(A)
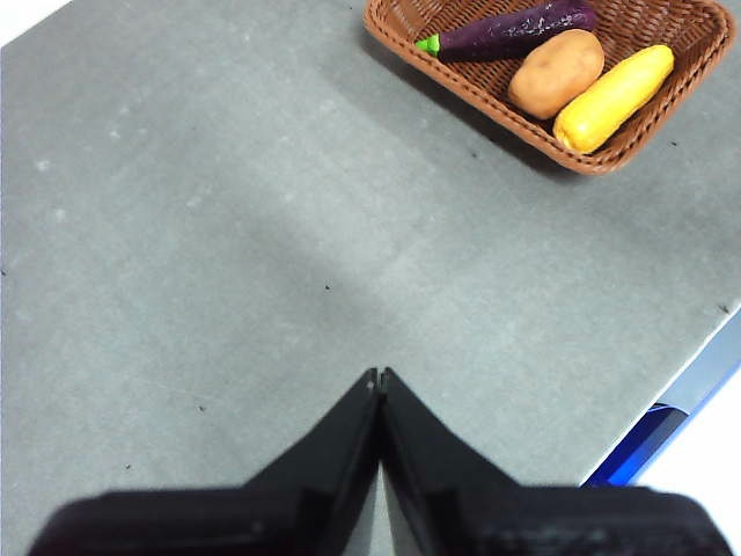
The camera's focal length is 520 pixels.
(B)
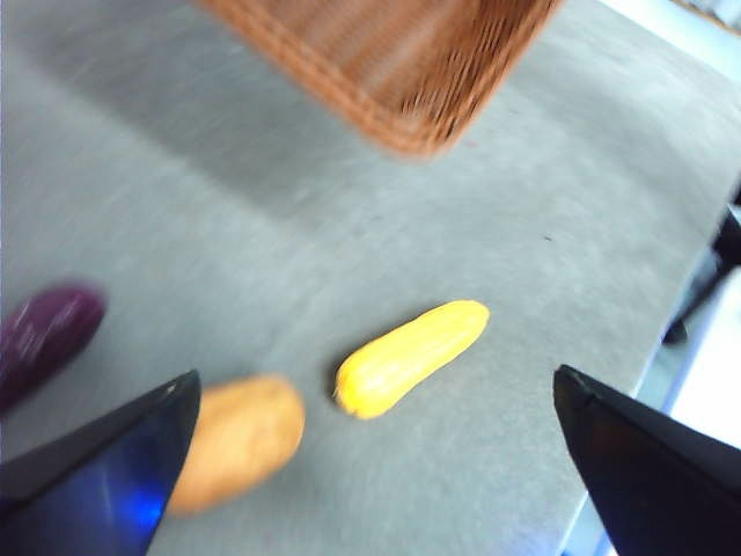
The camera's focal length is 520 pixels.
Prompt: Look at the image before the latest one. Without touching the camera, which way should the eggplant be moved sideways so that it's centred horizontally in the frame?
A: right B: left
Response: B

